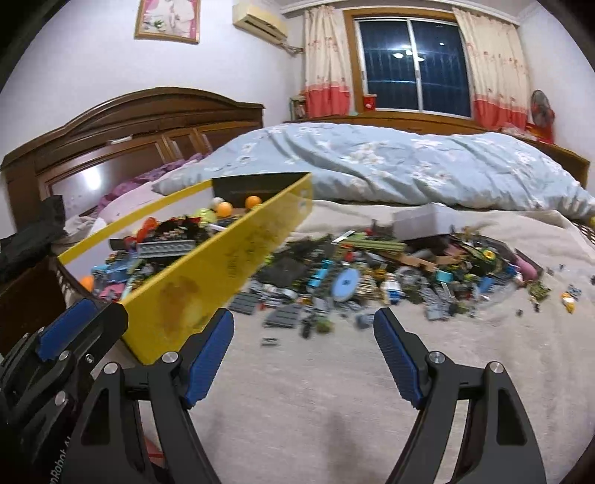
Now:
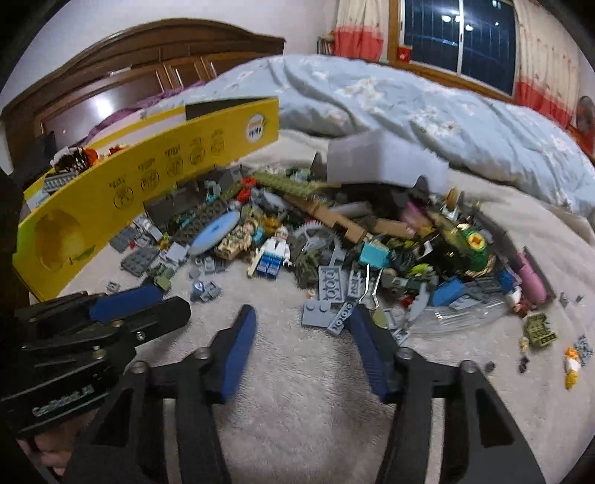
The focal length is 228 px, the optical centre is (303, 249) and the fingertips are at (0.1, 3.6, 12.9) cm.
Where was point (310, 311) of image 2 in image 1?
[431, 311]
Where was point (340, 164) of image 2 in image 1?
[407, 228]
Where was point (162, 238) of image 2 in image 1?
[299, 296]
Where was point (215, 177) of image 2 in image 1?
[316, 246]
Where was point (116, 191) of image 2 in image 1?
[230, 261]
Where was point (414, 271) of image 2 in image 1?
[466, 278]
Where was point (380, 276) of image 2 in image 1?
[451, 286]
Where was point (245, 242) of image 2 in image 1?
[372, 286]
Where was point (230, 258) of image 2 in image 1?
[361, 298]
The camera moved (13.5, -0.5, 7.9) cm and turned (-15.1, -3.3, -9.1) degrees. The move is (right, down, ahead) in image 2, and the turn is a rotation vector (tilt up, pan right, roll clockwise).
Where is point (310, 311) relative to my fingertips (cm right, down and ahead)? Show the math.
In image 1: (431, 311)
Lens distortion: too large to triangulate
Depth ≈ 13.4 cm
Right of the camera = (x - centre x) · depth / focal length = (310 - 303) · 13.4 / 228 = 0.4 cm
Down from the camera = (y - centre y) · depth / focal length = (311 - 249) · 13.4 / 228 = 3.6 cm
From the fingertips = (right, down, depth) - fingertips = (0.4, 3.6, 13.4) - (0.1, 3.6, 12.9) = (0.3, 0.0, 0.5) cm
Is that point where the fingertips would close? yes
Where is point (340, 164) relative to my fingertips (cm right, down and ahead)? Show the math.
In image 1: (407, 228)
Lens distortion: too large to triangulate
Depth ≈ 18.8 cm
Right of the camera ≈ 3.3 cm
Down from the camera ≈ -7.5 cm
From the fingertips = (right, down, depth) - fingertips = (3.3, -7.5, 18.8) - (0.1, 3.6, 12.9) = (3.2, -11.1, 5.9) cm
Is that point where the fingertips would close? no
